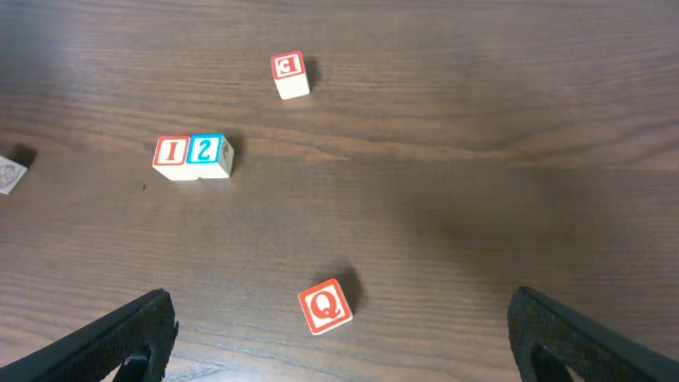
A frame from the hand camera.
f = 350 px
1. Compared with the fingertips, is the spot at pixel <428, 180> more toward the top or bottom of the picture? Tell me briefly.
The spot at pixel <428, 180> is closer to the top edge than the fingertips.
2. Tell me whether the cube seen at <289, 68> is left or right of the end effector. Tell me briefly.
Left, judging by the image.
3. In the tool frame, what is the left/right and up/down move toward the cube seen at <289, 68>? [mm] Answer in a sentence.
You'd move 46 millimeters to the left and 40 millimeters up.
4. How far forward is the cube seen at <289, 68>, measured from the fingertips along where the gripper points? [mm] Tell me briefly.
Approximately 271 millimeters.
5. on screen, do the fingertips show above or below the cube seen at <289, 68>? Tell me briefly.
The fingertips appear below the cube seen at <289, 68> in the image.
